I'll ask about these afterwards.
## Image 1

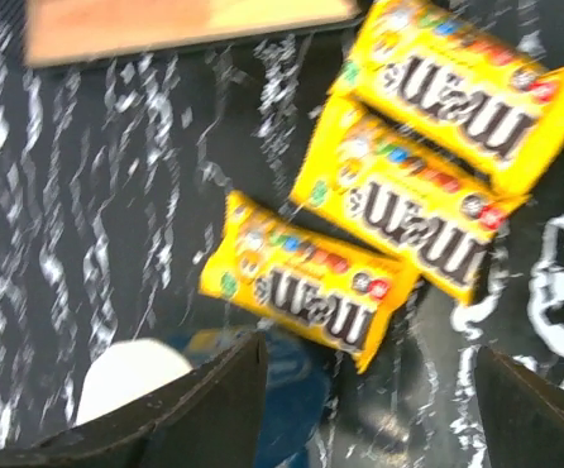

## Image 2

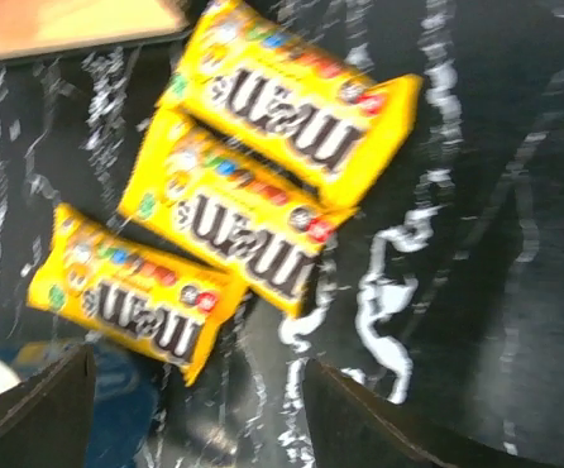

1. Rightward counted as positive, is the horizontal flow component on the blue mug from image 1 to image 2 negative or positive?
Negative.
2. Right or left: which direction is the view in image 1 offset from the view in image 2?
Left.
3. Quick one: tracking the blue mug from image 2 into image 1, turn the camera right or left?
Right.
